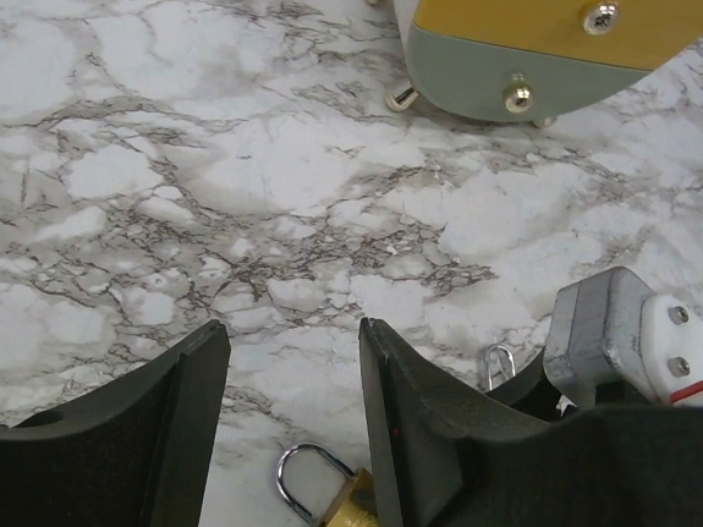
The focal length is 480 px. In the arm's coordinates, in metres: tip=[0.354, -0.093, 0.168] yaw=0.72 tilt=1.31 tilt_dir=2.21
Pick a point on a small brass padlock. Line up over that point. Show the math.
Small brass padlock: at (349, 526)
Spot straight below the gripper: (228, 403)
Error right in the image ≈ 0.067 m
Error up in the image ≈ -0.066 m
Image right, in the arm's axes = (cos(yaw), sin(yaw)) = (cos(0.72), sin(0.72)) = (0.752, 0.659)
Image up, in the arm's axes = (-sin(yaw), cos(yaw)) = (-0.659, 0.752)
Move = error right · image right + error up · image up = 0.067 · (0.752, 0.659) + (-0.066) · (-0.659, 0.752) = (0.094, -0.005) m
Target = tip + move = (0.354, -0.093) + (0.094, -0.005) = (0.448, -0.098) m
Length of the move = √(0.094² + (-0.005)²) = 0.094 m
Lined up to begin with (within 0.02 m)? 0.094 ≥ 0.02, so no
